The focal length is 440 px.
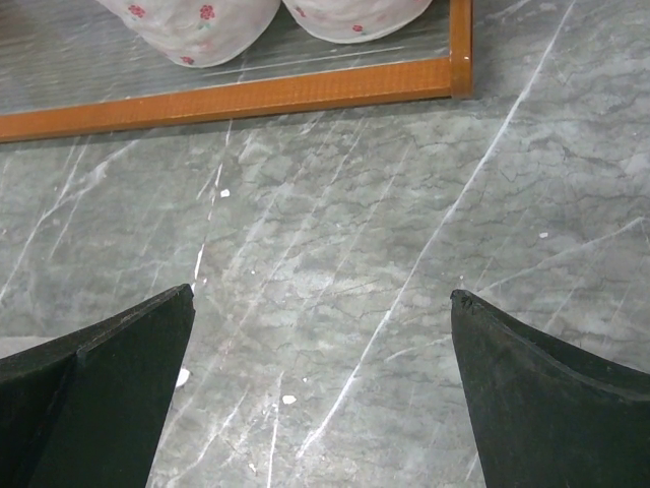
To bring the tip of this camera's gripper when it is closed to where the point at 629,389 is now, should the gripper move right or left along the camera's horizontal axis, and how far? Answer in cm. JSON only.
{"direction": "right", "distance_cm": 4.8}

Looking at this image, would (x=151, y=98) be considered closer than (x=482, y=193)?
No

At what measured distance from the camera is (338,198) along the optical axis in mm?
276

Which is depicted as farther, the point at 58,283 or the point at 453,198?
the point at 58,283

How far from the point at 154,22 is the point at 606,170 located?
0.27 metres

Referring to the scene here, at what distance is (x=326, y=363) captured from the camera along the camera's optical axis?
0.853ft

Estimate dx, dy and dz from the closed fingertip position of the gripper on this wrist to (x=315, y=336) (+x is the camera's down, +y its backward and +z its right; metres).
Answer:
(0.037, -0.116, -0.003)

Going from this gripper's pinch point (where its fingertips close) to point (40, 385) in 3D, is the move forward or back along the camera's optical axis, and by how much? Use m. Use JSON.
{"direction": "back", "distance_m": 0.074}

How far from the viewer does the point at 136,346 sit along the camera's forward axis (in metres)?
0.11

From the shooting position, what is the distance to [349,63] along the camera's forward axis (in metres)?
0.28

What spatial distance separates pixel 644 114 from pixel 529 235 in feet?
0.28

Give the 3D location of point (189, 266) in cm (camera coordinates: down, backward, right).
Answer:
(1.6, -30.6, -9.3)

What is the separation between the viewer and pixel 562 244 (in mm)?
227

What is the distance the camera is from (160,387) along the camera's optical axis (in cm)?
12.5

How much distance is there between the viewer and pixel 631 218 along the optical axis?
218 millimetres

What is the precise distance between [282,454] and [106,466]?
18.1 cm

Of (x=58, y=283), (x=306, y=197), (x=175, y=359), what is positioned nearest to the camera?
(x=175, y=359)

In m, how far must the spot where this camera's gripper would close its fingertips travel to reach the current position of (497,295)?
0.13

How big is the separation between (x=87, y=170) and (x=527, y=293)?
33.5cm

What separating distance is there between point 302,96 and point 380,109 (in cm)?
5.0

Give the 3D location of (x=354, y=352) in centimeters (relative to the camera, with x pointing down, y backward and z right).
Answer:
(6.3, -25.5, 1.7)

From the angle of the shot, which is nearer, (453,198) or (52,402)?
(52,402)

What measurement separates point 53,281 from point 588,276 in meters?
0.37

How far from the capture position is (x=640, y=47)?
0.23 metres

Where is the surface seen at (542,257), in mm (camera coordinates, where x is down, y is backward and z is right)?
(7, -229, 115)

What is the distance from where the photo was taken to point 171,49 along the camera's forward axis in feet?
0.96

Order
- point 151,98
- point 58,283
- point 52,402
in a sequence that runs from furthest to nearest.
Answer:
point 58,283 > point 151,98 > point 52,402
